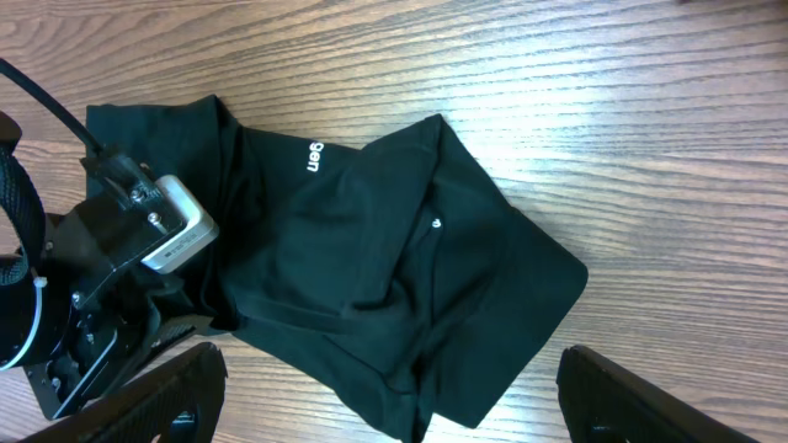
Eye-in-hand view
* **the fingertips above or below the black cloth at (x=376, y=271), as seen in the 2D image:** below
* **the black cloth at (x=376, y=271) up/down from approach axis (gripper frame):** down 8.3 cm
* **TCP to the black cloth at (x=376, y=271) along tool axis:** 17.6 cm
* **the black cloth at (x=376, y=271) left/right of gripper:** left
